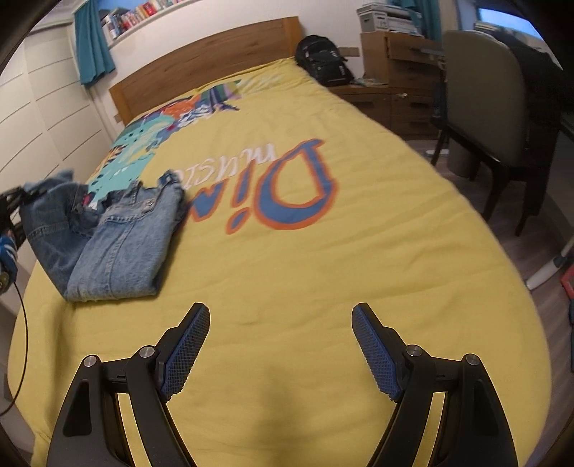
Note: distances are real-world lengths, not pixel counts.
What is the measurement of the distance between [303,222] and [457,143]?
1.232 meters

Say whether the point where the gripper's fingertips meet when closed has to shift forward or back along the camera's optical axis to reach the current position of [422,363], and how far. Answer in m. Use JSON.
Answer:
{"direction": "back", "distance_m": 0.069}

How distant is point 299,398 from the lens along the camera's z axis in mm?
154

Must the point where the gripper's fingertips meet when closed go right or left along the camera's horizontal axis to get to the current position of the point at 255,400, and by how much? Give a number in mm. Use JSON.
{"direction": "left", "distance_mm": 25}

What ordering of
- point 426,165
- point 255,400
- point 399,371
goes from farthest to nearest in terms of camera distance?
point 426,165 → point 255,400 → point 399,371

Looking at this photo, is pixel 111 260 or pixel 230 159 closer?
pixel 111 260

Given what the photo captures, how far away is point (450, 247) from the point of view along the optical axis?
21.0 cm

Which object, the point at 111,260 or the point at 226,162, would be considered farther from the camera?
the point at 226,162

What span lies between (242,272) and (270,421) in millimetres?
161

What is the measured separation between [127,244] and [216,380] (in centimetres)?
26.0

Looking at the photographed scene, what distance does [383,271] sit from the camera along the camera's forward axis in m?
0.213

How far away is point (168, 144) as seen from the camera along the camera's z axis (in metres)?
0.682

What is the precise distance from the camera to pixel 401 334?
169 mm

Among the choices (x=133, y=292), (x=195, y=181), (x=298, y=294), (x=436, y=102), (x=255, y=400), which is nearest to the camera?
(x=255, y=400)

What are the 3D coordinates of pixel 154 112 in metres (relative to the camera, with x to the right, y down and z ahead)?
(-0.865, -0.886, 1.102)

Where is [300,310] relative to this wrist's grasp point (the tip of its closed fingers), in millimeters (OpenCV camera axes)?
(16, 26, 77)

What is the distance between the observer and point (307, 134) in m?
0.466

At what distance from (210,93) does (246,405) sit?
1.400 meters

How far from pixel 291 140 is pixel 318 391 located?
0.462 metres

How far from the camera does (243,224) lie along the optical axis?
300mm

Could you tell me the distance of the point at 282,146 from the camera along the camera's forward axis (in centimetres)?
44.4

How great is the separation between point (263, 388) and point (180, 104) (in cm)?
146.5

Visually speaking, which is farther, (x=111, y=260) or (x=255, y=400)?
(x=111, y=260)

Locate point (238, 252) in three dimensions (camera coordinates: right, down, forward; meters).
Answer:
(-0.056, 0.010, 0.270)

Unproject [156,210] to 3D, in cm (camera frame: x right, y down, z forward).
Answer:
(-21.8, -5.8, 33.3)

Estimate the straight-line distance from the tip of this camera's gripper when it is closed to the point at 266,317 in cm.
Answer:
8.8

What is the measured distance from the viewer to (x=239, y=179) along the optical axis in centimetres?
38.3
